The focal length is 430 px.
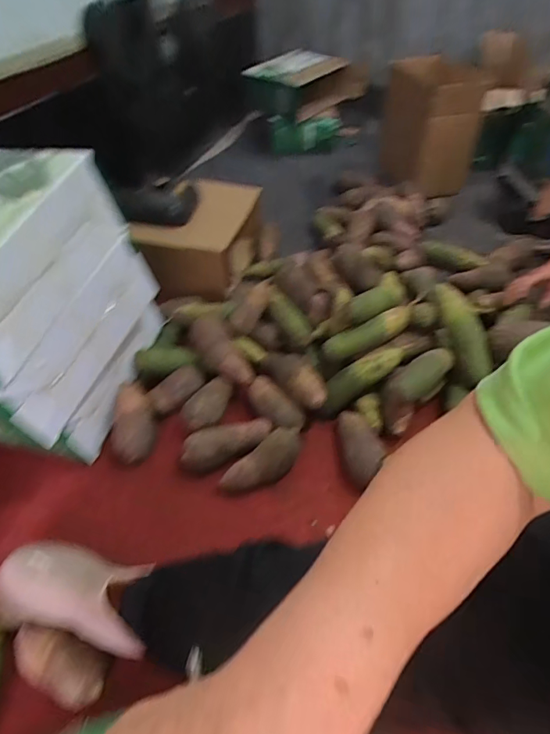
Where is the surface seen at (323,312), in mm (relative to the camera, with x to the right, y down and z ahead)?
(109, -122, 964)

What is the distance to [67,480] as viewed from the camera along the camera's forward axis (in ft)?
2.626

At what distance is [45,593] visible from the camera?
0.550 metres

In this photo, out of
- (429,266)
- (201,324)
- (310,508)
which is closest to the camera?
(310,508)

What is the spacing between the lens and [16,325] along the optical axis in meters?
0.585

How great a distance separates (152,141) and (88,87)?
175mm

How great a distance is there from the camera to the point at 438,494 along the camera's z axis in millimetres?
203

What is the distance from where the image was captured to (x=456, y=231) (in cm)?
132.6

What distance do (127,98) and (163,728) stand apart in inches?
45.91

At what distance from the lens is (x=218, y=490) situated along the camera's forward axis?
76.2 cm

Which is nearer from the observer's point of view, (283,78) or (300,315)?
(300,315)

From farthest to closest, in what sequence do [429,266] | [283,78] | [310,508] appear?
[283,78] > [429,266] > [310,508]

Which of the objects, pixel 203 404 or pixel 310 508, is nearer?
pixel 310 508

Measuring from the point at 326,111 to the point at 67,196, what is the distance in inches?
65.44

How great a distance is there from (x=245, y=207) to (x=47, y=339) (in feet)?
2.747

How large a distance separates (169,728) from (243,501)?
60.3cm

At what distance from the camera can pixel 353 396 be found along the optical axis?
0.835 meters

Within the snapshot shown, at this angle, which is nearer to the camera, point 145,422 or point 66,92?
point 145,422

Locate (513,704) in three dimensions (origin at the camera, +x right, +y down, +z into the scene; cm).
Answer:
(16.7, 23.7, 30.1)

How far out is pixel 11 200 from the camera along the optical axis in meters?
0.583

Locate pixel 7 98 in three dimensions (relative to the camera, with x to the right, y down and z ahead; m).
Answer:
(-0.609, -0.613, 0.977)

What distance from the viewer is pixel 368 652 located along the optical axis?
0.495ft

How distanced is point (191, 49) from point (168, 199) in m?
0.472
